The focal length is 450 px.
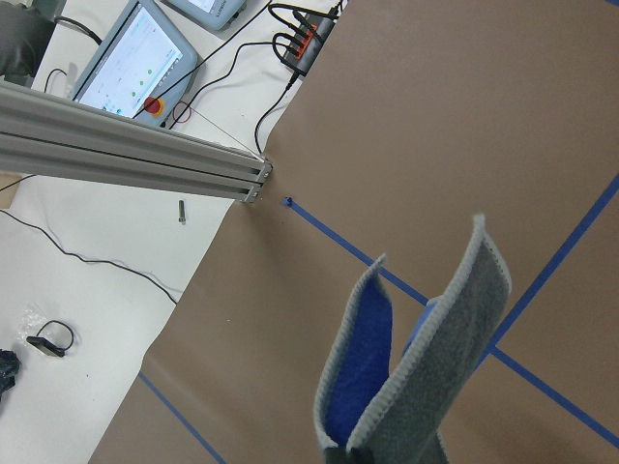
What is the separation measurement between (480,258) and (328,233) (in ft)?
1.460

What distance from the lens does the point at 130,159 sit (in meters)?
0.435

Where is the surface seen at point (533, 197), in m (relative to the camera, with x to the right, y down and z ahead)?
(0.256, -0.038, 0.515)

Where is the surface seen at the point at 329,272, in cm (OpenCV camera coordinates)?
(2.6, 5.8, 62.1)

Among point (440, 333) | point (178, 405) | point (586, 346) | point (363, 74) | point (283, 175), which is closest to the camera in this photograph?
point (440, 333)

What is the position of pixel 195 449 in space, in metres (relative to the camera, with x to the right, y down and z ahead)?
(-0.184, 0.352, 0.716)

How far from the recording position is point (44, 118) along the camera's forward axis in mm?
346

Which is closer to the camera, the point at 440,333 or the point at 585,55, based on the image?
the point at 440,333

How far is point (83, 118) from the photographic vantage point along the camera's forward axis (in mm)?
371

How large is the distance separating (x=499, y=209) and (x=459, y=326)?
0.401 metres

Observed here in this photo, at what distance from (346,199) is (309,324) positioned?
184 mm

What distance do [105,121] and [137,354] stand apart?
2.119 feet

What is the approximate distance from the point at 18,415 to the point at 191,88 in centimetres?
89.2

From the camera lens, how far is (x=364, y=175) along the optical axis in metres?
0.599

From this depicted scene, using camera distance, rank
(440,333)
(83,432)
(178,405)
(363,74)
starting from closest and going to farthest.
1. (440,333)
2. (363,74)
3. (178,405)
4. (83,432)

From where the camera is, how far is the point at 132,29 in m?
0.872

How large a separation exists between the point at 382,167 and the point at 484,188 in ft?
0.423

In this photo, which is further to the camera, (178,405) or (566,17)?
(178,405)

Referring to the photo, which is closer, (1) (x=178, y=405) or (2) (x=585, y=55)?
(2) (x=585, y=55)

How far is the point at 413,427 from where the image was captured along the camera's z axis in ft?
0.526

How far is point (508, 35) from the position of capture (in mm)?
526

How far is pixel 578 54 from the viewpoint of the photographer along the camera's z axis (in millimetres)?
496

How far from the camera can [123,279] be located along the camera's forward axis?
3.037ft
